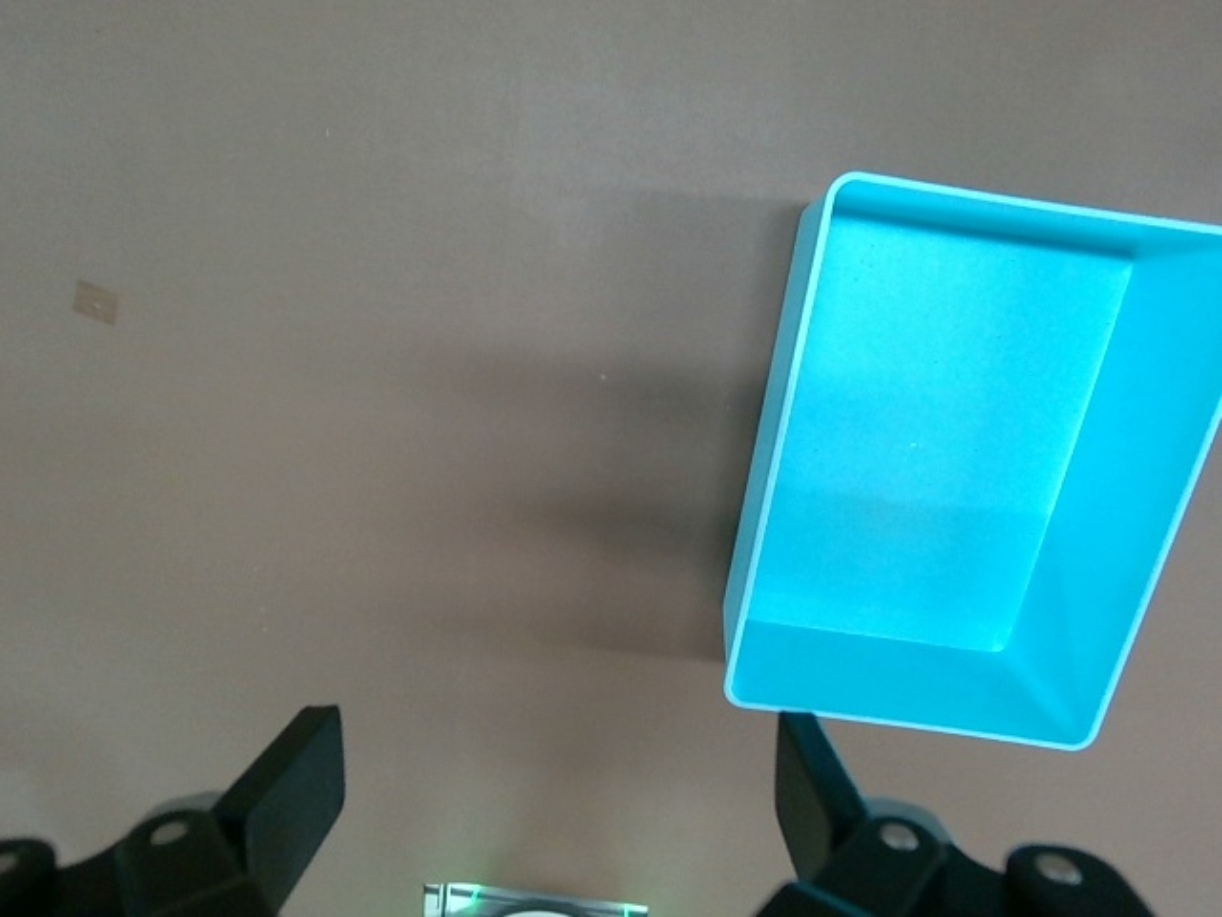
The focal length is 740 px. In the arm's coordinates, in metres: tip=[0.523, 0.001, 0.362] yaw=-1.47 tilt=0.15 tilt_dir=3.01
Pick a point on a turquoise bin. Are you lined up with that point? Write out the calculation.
Turquoise bin: pixel (965, 495)
Going straight down, the gripper lands at: (612, 412)
Gap right in the image ≈ 0.251 m
Gap up in the image ≈ -0.061 m
Image right, in the arm's axes = (cos(yaw), sin(yaw)) = (cos(-1.47), sin(-1.47)) = (0.101, -0.995)
Image up, in the arm's axes = (-sin(yaw), cos(yaw)) = (0.995, 0.101)
Move = gap right × image right + gap up × image up = 0.251 × (0.101, -0.995) + (-0.061) × (0.995, 0.101) = (-0.035, -0.256) m
Target = tip + move = (0.523, 0.001) + (-0.035, -0.256) = (0.488, -0.255) m
Distance to move = √((-0.035)² + (-0.256)²) = 0.258 m
Lined up (within 0.02 m)? 0.258 ≥ 0.02, so no
